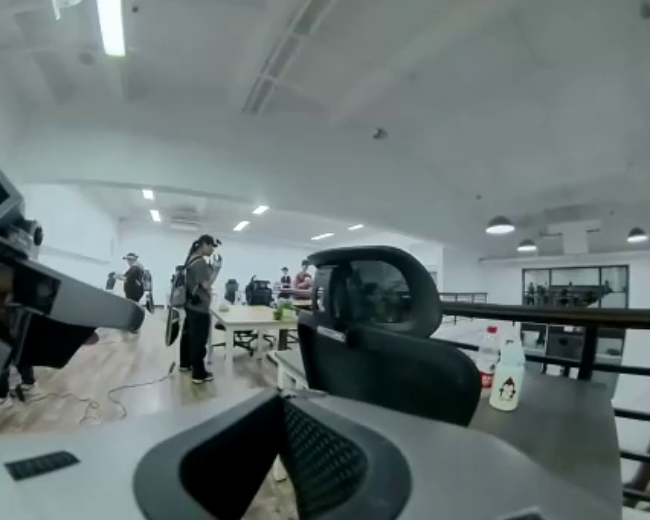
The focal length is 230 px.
Find a chair and give the pixel.
(388, 337)
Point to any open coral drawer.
I'd need a view that shows the open coral drawer, and this one doesn't.
